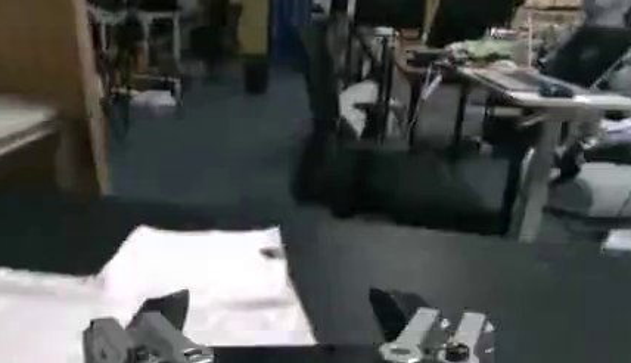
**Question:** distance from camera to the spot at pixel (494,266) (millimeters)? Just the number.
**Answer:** 566

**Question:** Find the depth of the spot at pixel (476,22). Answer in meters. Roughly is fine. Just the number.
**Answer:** 3.50

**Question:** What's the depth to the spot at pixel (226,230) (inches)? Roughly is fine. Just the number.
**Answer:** 24

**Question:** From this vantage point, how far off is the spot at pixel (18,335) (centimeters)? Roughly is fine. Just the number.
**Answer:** 39

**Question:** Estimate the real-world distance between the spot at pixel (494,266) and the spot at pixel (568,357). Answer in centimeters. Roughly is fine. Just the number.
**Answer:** 15

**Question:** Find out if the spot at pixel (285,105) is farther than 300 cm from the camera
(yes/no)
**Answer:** Yes.

